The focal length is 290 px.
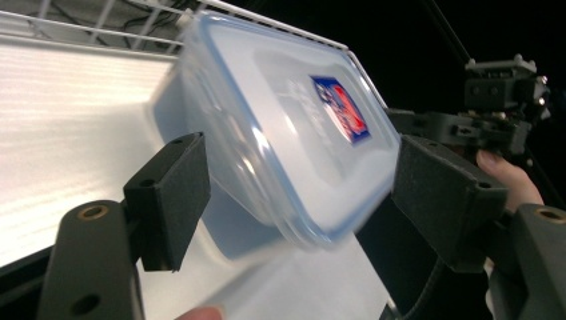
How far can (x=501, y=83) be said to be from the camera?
0.270 m

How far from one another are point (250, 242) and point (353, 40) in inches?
48.34

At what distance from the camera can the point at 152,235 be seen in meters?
0.076

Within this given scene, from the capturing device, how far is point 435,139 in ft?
0.764

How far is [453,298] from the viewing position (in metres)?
1.051

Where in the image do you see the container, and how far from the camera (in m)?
(287,134), 0.137 m

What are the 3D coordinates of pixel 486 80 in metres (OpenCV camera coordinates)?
(0.203, -0.078, 0.284)

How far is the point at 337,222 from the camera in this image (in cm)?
13.3

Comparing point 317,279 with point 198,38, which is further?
point 317,279

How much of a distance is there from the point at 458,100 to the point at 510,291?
1187mm

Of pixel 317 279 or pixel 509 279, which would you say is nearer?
pixel 509 279

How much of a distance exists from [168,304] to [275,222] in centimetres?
26.8

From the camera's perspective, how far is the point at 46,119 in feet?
1.013

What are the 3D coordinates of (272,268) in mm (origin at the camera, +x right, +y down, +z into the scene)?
(-13, 169, 446)

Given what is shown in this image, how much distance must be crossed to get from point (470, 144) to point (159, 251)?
0.258 metres

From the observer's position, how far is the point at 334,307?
1.641 feet

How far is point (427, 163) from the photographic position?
8.9 cm

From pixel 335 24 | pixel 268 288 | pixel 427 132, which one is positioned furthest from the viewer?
pixel 335 24
